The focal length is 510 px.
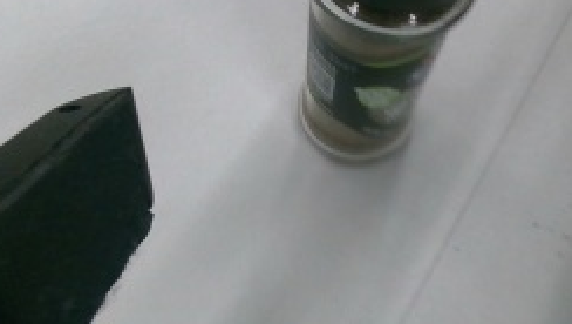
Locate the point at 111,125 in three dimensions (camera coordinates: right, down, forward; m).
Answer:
(-0.026, -0.006, 0.083)

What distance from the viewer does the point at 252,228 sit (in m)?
0.17

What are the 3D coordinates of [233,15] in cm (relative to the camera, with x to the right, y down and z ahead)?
(-2.0, -5.8, 20.6)

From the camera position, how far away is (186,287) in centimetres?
16.5

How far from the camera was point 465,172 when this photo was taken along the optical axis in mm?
177

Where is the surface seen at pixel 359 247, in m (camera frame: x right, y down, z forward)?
(0.025, 0.028, 0.167)

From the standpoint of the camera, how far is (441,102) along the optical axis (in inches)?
7.46

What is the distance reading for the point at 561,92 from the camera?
0.624ft

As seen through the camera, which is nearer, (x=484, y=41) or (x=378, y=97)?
(x=378, y=97)

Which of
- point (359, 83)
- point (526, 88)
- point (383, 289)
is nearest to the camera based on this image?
point (359, 83)

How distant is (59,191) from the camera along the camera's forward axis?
73 millimetres

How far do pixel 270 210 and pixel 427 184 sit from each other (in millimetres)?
56

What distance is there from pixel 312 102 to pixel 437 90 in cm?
5.7

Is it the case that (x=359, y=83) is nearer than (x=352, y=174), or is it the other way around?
(x=359, y=83)

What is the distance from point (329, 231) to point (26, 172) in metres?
0.11

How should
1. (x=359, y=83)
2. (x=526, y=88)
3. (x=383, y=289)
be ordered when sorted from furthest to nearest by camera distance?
1. (x=526, y=88)
2. (x=383, y=289)
3. (x=359, y=83)

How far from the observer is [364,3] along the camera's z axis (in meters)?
0.11

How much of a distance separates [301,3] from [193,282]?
0.382ft

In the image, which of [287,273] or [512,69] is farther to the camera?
[512,69]

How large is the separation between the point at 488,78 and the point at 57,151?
6.55 inches

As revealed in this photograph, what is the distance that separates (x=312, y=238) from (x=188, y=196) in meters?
0.04

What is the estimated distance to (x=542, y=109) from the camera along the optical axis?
0.19 metres

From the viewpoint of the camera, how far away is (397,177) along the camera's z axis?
177 millimetres
